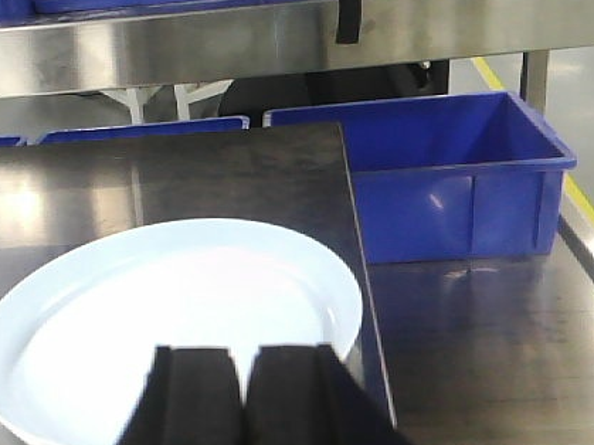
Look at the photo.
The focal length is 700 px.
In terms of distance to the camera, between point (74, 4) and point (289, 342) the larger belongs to point (74, 4).
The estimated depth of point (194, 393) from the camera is 100 mm.
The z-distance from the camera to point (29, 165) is 544 mm.
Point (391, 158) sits 1214 mm from the camera.
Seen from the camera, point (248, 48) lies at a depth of 539 mm.
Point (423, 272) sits 1033 mm from the camera.
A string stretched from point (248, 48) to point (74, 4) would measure 257 mm.
